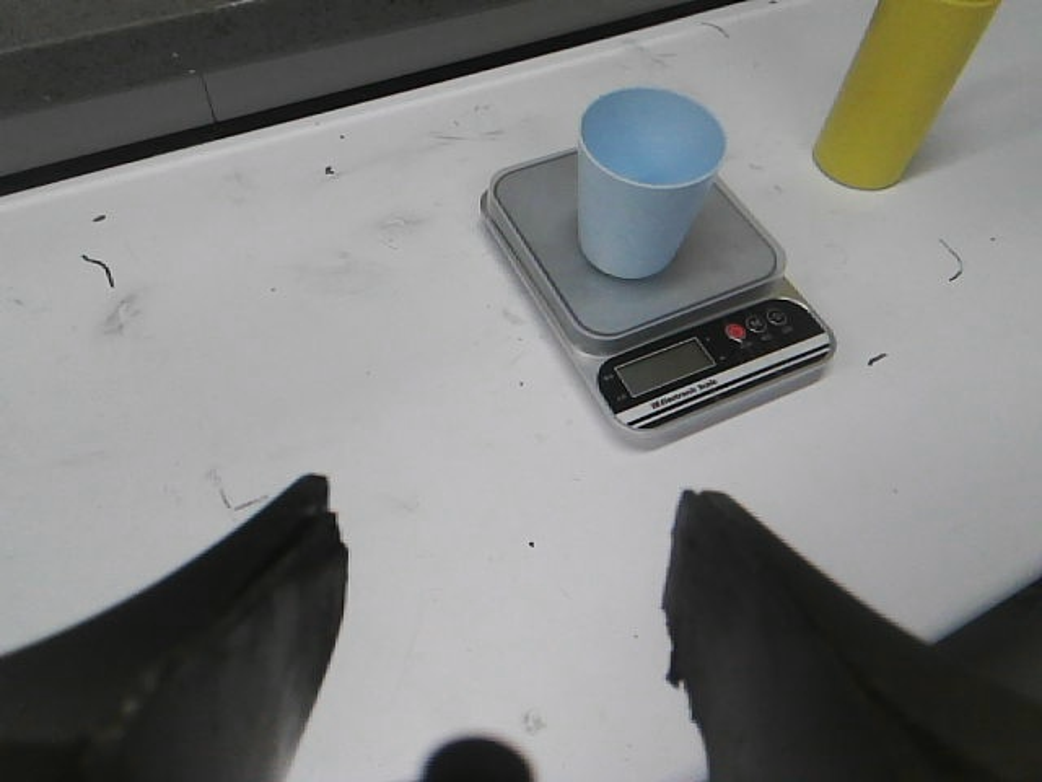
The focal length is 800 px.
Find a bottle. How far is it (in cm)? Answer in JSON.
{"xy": [896, 83], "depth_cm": 50.1}
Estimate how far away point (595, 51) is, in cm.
64.9
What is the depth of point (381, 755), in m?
0.34
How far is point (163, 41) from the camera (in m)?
0.49
